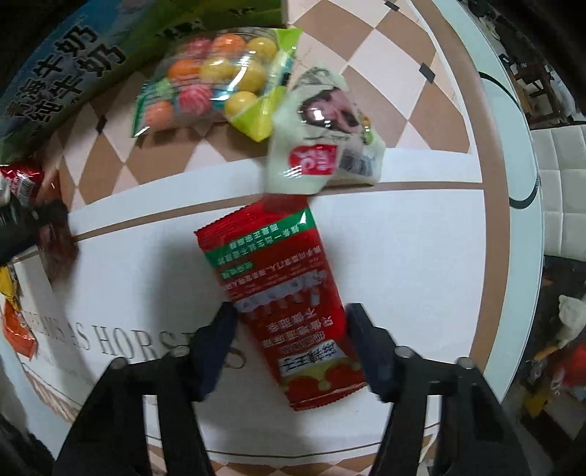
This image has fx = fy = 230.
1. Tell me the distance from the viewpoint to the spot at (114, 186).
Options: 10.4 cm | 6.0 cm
10.4 cm
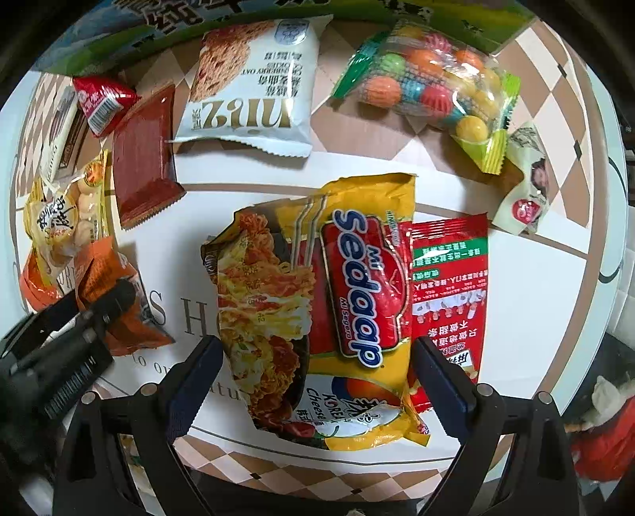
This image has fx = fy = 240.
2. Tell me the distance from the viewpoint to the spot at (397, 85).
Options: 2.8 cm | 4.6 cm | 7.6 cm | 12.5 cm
7.6 cm
